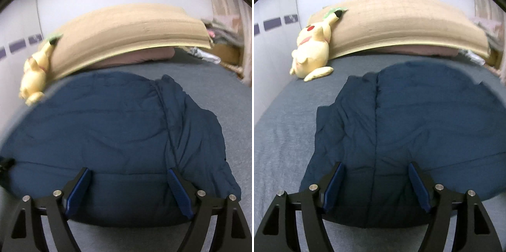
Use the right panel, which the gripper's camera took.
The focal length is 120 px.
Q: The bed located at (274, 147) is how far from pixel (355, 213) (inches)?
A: About 10.5 in
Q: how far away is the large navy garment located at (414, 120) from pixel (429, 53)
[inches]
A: About 25.4 in
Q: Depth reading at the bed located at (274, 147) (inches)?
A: About 8.1 in
